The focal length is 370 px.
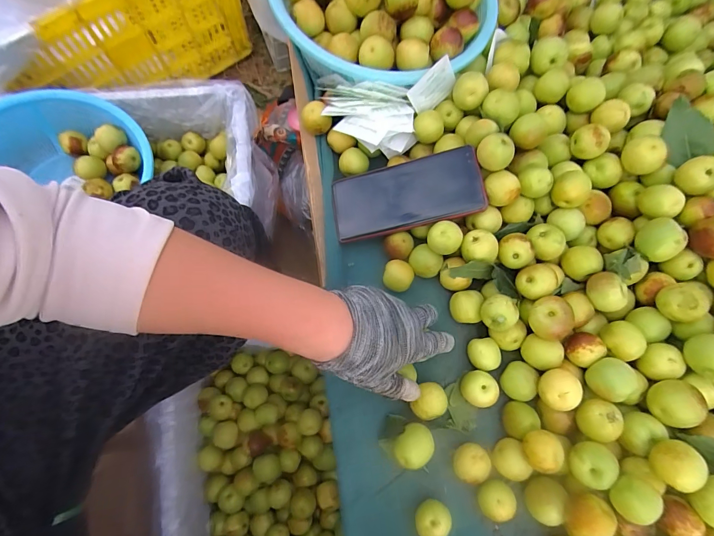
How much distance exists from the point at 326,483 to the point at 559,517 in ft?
1.064

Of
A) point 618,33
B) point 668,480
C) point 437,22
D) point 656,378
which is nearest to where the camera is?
point 668,480

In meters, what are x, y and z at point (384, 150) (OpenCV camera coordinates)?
(0.032, -0.136, 0.436)

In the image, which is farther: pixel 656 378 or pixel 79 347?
pixel 656 378

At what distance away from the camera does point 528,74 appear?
45.9cm

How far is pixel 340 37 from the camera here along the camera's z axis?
413 mm

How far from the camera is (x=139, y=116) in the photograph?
2.162 feet

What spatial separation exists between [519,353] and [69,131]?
75.2 centimetres

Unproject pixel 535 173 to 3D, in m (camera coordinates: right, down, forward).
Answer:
(0.183, -0.097, 0.384)

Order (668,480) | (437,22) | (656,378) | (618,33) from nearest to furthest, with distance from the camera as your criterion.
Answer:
(668,480)
(656,378)
(437,22)
(618,33)

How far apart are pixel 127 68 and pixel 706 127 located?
3.169ft

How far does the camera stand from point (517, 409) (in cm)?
37.5

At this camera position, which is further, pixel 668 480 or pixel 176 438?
pixel 176 438

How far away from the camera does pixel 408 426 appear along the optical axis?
0.357 metres

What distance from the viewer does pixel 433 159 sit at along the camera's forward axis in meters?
0.411

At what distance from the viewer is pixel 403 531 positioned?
0.351 m

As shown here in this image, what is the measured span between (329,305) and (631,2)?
638 millimetres

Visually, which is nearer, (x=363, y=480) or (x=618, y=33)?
(x=363, y=480)

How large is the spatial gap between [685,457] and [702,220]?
21.8 cm

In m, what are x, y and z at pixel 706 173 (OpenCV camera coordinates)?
(0.336, -0.091, 0.360)

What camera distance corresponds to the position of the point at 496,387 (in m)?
0.368

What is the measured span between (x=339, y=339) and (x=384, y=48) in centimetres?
30.9

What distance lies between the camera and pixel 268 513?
536 millimetres
